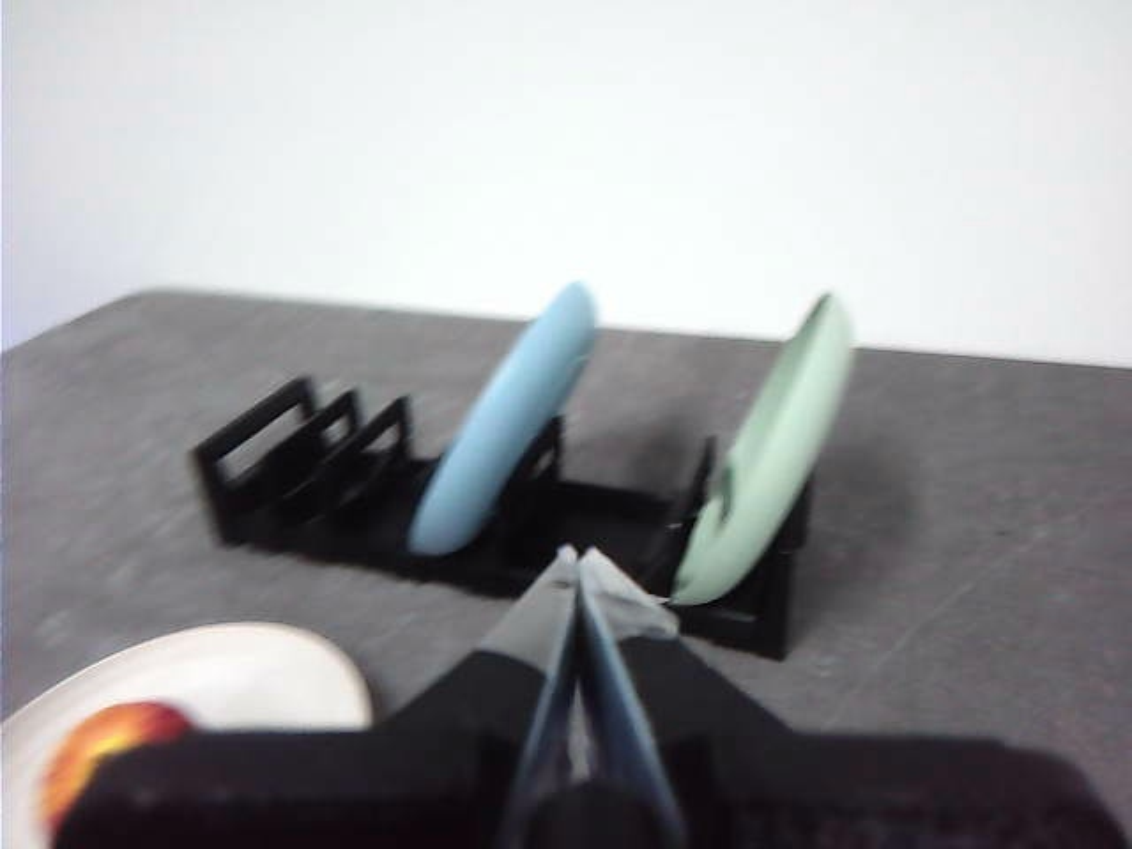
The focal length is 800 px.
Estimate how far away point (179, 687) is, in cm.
44.7
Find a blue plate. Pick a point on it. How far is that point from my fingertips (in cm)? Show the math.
Where the fingertips would meet: pixel (579, 575), depth ≈ 13.4 cm
Blue plate: pixel (515, 416), depth ≈ 41.9 cm
Ahead = object depth - fingertip depth = 41.9 - 13.4 = 28.5 cm
Right of the fingertips ≈ -3.4 cm
Down from the fingertips ≈ -2.9 cm
Total distance = √(ahead² + right² + down²) = √(28.5² + (-3.4)² + (-2.9)²) = 28.8 cm
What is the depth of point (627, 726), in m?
0.09
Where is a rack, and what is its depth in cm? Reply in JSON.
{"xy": [321, 467], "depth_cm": 51.7}
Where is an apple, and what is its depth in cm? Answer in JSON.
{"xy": [107, 733], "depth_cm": 35.1}
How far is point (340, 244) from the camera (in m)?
0.94
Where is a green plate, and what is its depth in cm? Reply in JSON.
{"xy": [770, 451], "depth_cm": 38.2}
